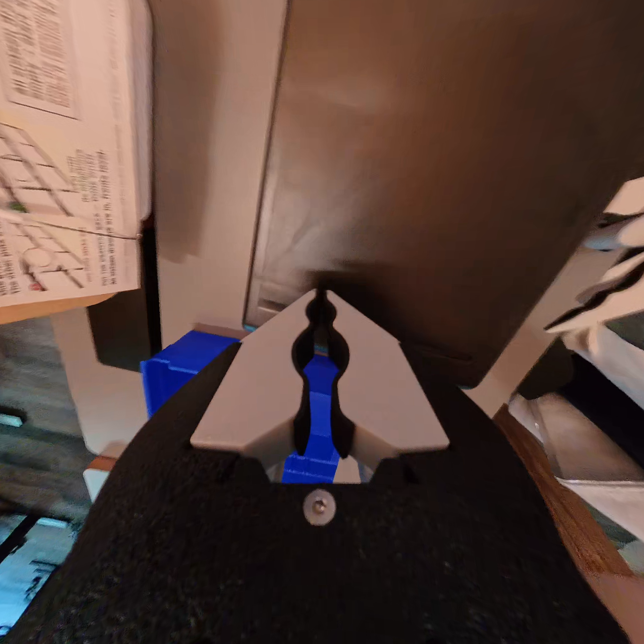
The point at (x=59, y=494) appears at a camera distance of 2105 mm.
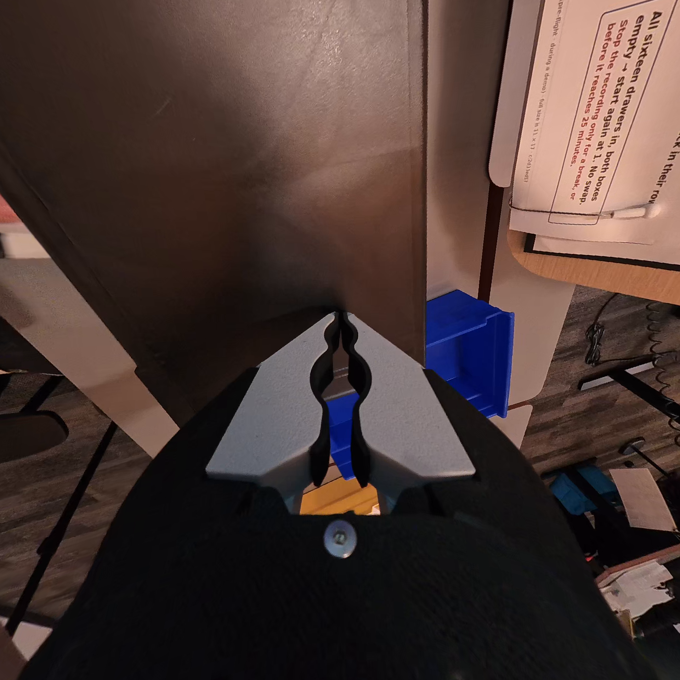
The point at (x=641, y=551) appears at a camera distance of 2198 mm.
